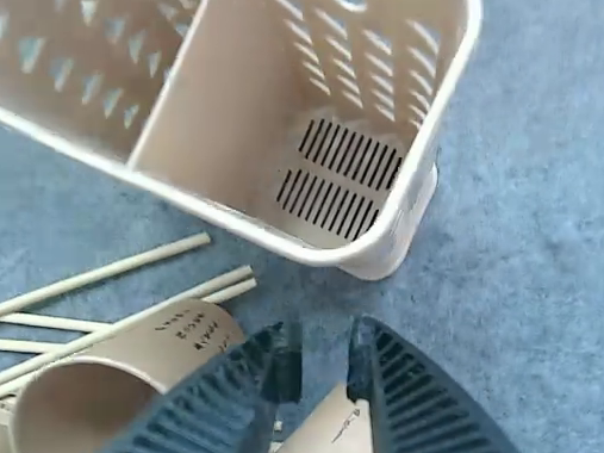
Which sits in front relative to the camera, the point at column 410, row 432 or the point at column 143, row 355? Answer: The point at column 410, row 432
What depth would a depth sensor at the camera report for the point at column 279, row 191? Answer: About 27.3cm
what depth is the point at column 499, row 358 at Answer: About 25.2cm
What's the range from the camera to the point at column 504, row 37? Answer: About 26.5cm
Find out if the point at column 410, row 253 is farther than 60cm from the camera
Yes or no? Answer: No
